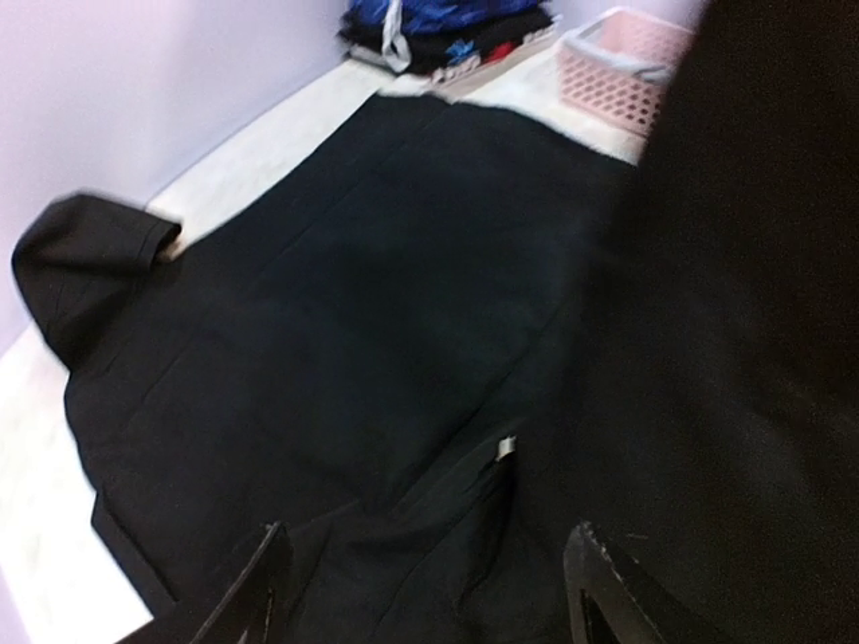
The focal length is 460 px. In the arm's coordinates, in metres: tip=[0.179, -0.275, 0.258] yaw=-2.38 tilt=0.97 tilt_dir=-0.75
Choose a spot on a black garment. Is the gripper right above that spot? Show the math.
Black garment: at (324, 372)
Going straight down, the gripper lands at: (456, 557)
Gap right in the picture ≈ -0.110 m
Gap up in the picture ≈ 0.152 m
Picture right, in the arm's axes = (cos(yaw), sin(yaw)) = (cos(-2.38), sin(-2.38)) = (-0.724, -0.690)
Picture up, in the arm's axes = (-sin(yaw), cos(yaw)) = (0.690, -0.724)
Move = gap right * picture right + gap up * picture up = -0.110 * (-0.724, -0.690) + 0.152 * (0.690, -0.724) = (0.185, -0.034) m
New position = tip + move = (0.179, -0.275) + (0.185, -0.034) = (0.364, -0.309) m
Length of the move = sqrt(0.185^2 + (-0.034)^2) = 0.188 m
Lined up (within 0.02 m)? 0.188 >= 0.02, so no
